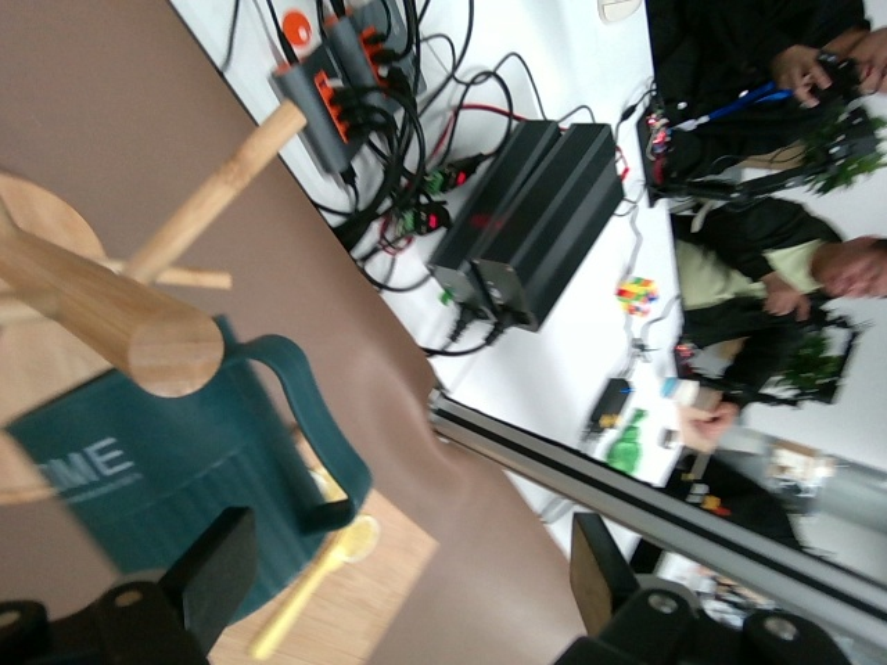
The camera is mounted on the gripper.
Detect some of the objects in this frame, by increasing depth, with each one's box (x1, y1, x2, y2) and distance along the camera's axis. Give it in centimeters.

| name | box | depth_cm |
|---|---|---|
| dark green mug | [7, 317, 371, 621] | 16.9 |
| orange round object | [283, 11, 312, 47] | 43.6 |
| yellow spoon | [249, 514, 380, 661] | 62.5 |
| black power supply | [428, 121, 560, 306] | 65.7 |
| wooden board | [209, 492, 438, 665] | 65.9 |
| colorful puzzle cube | [617, 277, 658, 317] | 107.4 |
| black power supply | [582, 378, 633, 439] | 113.9 |

